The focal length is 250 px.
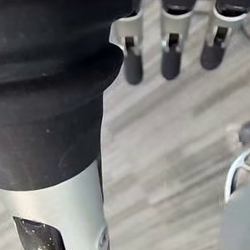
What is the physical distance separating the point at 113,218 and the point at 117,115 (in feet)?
0.920

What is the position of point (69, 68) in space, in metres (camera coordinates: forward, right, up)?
(0.056, -0.012, 0.012)

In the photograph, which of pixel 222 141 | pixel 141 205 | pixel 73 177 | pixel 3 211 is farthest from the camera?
pixel 3 211

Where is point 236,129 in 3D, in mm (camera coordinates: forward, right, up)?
(541, 248, -10)

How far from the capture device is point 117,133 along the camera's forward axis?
2.239 ft

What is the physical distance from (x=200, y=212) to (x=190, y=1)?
1.928 ft

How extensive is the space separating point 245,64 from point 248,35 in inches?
2.49

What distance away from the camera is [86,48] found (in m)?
0.055

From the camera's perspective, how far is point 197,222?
606mm

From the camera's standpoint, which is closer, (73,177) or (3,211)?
(73,177)

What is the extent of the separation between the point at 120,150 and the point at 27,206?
23.97 inches

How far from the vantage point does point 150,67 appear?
0.624m

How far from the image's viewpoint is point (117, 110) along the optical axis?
2.218ft

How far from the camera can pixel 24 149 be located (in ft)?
0.212

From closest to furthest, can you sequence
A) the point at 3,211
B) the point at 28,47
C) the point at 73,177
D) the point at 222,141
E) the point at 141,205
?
1. the point at 28,47
2. the point at 73,177
3. the point at 222,141
4. the point at 141,205
5. the point at 3,211

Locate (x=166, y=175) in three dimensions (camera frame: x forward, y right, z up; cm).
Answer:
(63.1, 10.4, -12.3)

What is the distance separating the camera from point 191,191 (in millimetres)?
605

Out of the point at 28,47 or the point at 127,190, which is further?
the point at 127,190

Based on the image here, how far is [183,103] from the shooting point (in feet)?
1.944

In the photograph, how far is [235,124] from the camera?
0.540 meters

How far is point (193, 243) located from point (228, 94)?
1.211 ft

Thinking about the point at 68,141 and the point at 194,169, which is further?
the point at 194,169
